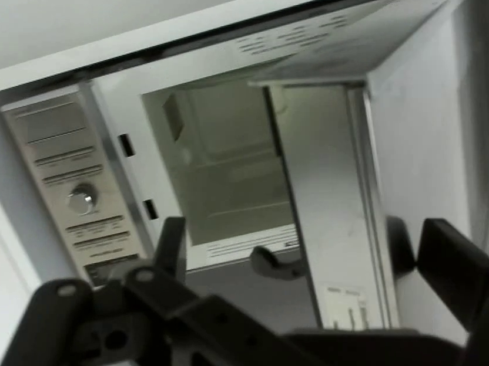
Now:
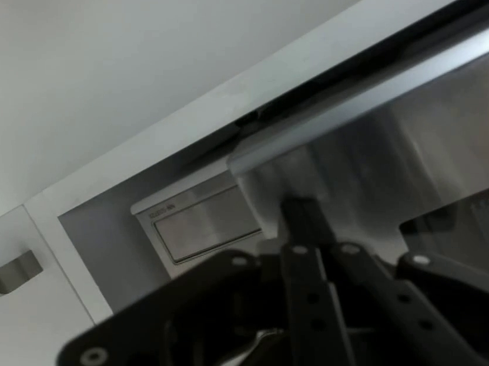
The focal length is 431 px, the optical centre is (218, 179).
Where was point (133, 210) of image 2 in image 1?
[2, 109]
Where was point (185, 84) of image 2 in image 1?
[34, 22]
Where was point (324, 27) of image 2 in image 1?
[121, 34]
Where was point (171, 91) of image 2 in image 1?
[20, 25]
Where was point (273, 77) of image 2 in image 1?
[95, 51]
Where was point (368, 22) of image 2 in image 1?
[141, 38]
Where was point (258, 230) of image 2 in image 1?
[79, 129]
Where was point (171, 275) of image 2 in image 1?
[23, 151]
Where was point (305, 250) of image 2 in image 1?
on the gripper
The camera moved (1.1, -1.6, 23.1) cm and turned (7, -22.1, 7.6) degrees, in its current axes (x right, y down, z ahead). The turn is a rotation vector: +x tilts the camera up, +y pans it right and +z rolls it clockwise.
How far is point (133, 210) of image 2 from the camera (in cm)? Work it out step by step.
In image 1: (2, 109)
Lens distortion: small
With the camera's turn undone = (2, 109) rotated by (-7, 22.1, -7.6) degrees = (182, 183)
Disparity in x = 182 - 133 = 49 px
Pixels from centre = 182 - 218 = -36 px
Depth = (focal length · move right - pixels from centre · move ahead) / disparity = (431 · 1.1 - (-36) · 23.1) / 49 = (474.1 - (-831.6)) / 49 = 1305.7 / 49 = 26.6 cm
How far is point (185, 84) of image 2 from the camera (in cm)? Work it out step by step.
In image 1: (34, 22)
Lens distortion: small
With the camera's turn undone = (34, 22) rotated by (-7, 22.1, -7.6) degrees = (200, 102)
Disparity in y = 102 - 84 = 18 px
Pixels from centre = 102 - 179 = -77 px
Depth = (focal length · move down - pixels from centre · move ahead) / disparity = (431 · (-1.6) - (-77) · 23.1) / 18 = (-689.6 - (-1778.7)) / 18 = 1089.1 / 18 = 60.5 cm
